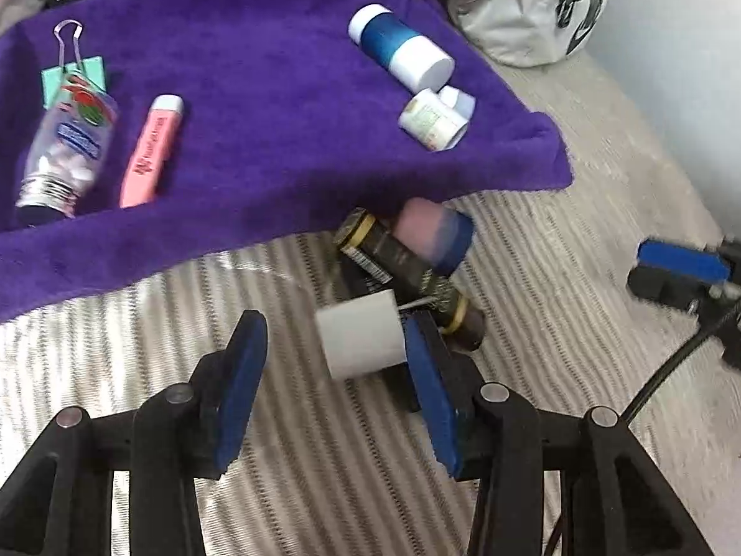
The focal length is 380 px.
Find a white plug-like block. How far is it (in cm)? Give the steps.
Pixel: (361, 335)
Edges: (352, 298), (373, 372)
Apparent size = sqrt((373 - 352)^2 + (372 - 298)^2) = 77 px
True size ≈ 2.8 cm
Depth = focal length * true size / apparent size = 380 * 2.8 / 77 = 13.8 cm
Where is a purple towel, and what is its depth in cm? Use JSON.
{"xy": [250, 88], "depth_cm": 21.9}
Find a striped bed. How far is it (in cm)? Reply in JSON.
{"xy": [560, 228], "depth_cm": 21.6}
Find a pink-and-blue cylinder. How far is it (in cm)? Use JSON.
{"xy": [437, 228], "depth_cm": 17.2}
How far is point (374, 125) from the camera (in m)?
0.222
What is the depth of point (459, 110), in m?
0.221
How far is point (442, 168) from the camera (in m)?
0.175
